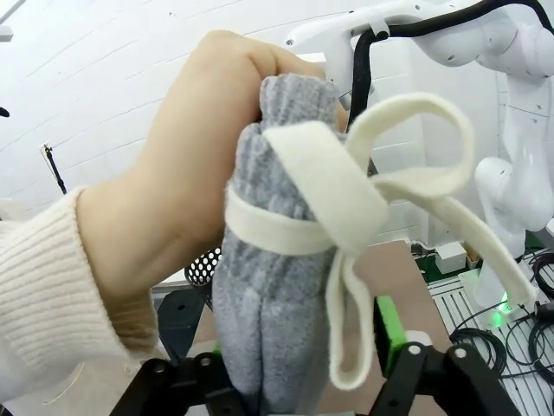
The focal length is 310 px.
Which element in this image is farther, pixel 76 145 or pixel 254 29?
pixel 76 145

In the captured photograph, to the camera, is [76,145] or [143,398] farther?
[76,145]

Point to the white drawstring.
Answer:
(346,209)

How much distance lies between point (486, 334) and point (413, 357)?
76.7 centimetres

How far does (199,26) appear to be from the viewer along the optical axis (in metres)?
1.38

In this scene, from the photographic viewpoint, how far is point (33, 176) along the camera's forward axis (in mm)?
1841

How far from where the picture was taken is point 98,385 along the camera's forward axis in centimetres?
45.8

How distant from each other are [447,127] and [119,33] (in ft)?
6.25

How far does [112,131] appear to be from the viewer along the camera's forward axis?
1661mm

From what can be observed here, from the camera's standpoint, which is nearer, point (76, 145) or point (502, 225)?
point (502, 225)

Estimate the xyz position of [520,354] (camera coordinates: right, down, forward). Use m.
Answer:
(0.597, 0.348, 0.535)

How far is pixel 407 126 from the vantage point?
1.55 metres

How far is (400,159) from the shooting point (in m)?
1.64

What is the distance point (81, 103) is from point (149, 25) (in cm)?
64.7

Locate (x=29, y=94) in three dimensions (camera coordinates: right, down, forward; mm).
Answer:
(-1671, -796, 1546)

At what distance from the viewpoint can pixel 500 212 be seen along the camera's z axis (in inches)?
23.04

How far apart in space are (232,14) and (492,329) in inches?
65.99

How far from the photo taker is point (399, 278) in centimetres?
73.2
